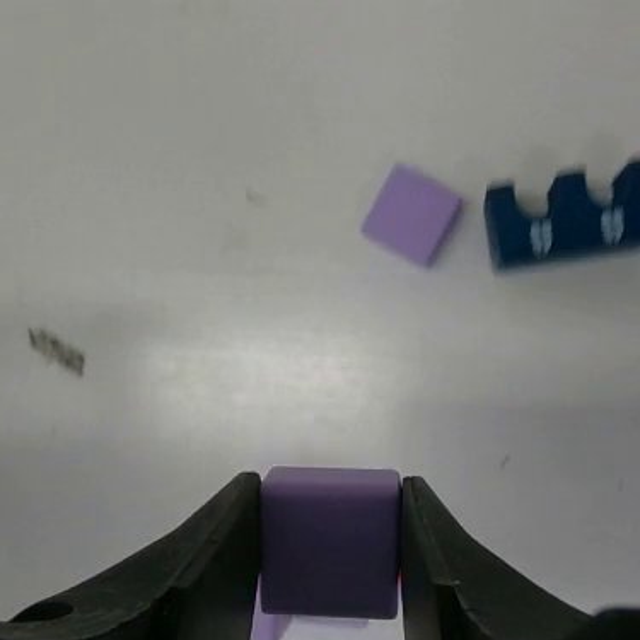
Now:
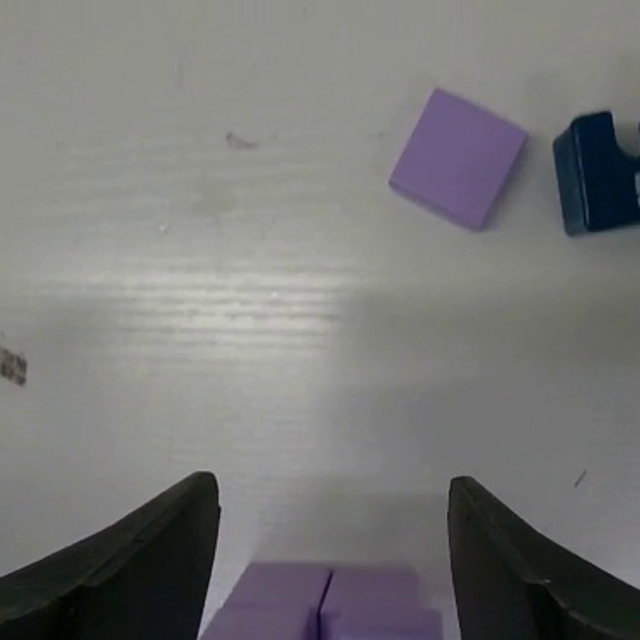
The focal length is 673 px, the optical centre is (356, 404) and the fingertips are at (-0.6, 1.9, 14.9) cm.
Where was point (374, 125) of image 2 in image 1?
[351, 188]
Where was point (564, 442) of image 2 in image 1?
[492, 432]
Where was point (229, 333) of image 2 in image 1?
[240, 341]
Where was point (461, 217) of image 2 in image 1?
[413, 257]
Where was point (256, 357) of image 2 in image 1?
[260, 360]
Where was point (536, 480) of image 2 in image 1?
[471, 462]
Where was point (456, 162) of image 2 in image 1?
[408, 217]
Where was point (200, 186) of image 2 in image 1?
[224, 230]
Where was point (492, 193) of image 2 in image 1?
[435, 241]
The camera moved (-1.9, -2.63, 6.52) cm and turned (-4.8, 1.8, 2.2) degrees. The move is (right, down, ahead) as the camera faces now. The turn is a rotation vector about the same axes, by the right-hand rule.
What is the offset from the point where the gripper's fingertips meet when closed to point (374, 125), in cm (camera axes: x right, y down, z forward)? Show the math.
Match in image 1: (351, 188)
Lens distortion: small
Corrected for the turn = (351, 188) rotated by (4.8, -1.8, -2.2) degrees = (320, 124)
Parallax in x = 320 - 374 = -54 px
Pixels from centre = 320 - 356 = -36 px
Depth = (focal length × move right - pixels from centre × move ahead) / parallax = (673 × (-1.9) - (-36) × 6.52) / (-54) = (-1278.7 - (-234.72)) / (-54) = -1043.98 / (-54) = 19.3 cm
Right of the camera = (x - centre x) × depth / focal length = (374 - 356) × 19.3 / 673 = 0.5 cm
Down from the camera = (y - centre y) × depth / focal length = (125 - 404) × 19.3 / 673 = -8.0 cm
Offset = (right, down, depth) - fingertips = (0.5, -8.0, 19.3) - (-0.6, 1.9, 14.9) = (1.1, -9.9, 4.4) cm
Between the fingers? no
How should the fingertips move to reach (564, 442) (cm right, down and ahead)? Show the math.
Match in image 1: (492, 432)
Lens distortion: small
Corrected for the turn = (492, 432) rotated by (4.8, -1.8, -2.2) degrees = (470, 371)
Parallax in x = 470 - 564 = -94 px
Pixels from centre = 470 - 356 = 114 px
Depth = (focal length × move right - pixels from centre × move ahead) / parallax = (673 × (-1.9) - 114 × 6.52) / (-94) = (-1278.7 - 743.28) / (-94) = -2021.98 / (-94) = 21.5 cm
Right of the camera = (x - centre x) × depth / focal length = (564 - 356) × 21.5 / 673 = 6.6 cm
Down from the camera = (y - centre y) × depth / focal length = (442 - 404) × 21.5 / 673 = 1.2 cm
Offset = (right, down, depth) - fingertips = (6.6, 1.2, 21.5) - (-0.6, 1.9, 14.9) = (7.2, -0.7, 6.6) cm
Between the fingers? no
